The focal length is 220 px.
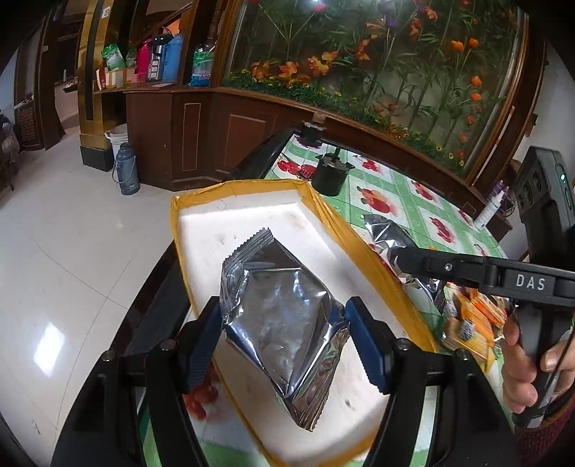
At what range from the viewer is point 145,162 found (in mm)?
1270

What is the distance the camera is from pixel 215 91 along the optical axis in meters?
1.032

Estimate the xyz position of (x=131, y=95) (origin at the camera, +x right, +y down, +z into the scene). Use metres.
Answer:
(-0.982, -0.930, 0.909)

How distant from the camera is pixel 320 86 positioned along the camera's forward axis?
1033mm

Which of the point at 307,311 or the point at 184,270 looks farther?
the point at 184,270

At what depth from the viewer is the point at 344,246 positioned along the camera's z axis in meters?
0.269

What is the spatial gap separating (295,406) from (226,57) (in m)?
1.477

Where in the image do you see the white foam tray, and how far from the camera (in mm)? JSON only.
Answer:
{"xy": [201, 230], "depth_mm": 241}

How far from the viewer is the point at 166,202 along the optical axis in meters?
1.346

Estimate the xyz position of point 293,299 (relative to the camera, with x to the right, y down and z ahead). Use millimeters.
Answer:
(4, 30, 112)

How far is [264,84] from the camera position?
3.420ft

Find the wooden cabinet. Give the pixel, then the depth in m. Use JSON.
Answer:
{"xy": [201, 136], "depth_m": 1.249}

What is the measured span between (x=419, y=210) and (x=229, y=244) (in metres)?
0.475

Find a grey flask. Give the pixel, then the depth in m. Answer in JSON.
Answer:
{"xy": [125, 168], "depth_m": 1.145}

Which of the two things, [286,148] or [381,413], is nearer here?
[381,413]

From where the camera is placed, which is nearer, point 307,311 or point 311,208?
point 307,311

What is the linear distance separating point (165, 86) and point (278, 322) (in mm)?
1475

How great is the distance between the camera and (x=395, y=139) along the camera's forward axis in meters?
1.134

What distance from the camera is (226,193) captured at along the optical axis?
0.832ft

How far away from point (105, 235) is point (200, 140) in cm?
86.6

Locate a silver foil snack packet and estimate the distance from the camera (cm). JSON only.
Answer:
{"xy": [283, 316], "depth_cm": 10.5}
